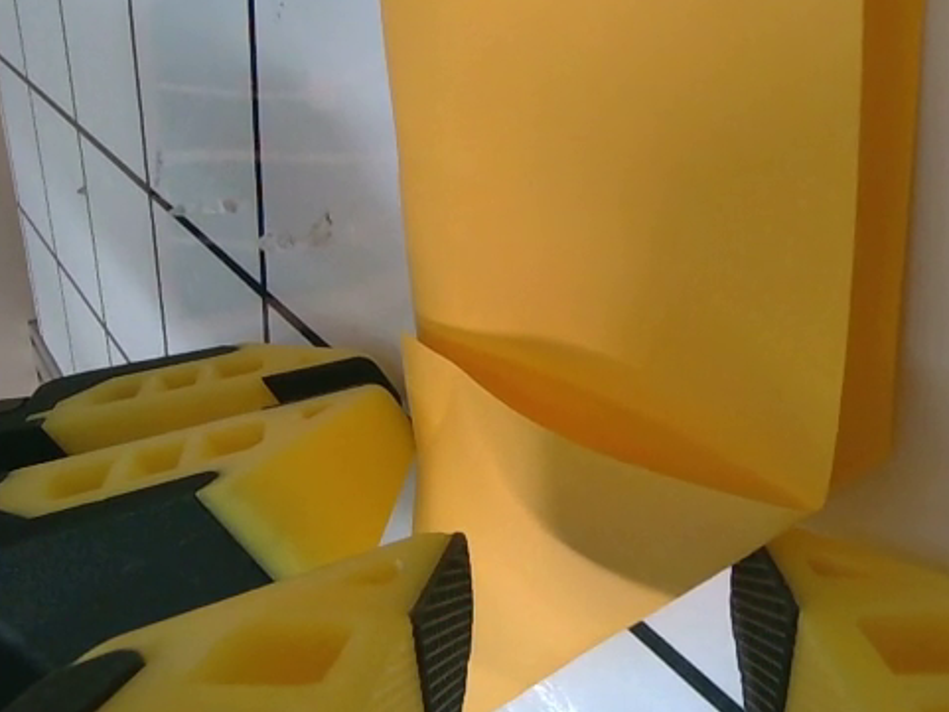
### How far the fingers are from the thin orange-yellow paper sheet @ (654, 2)? Give it in centimeters. No need to be exact.
7 cm

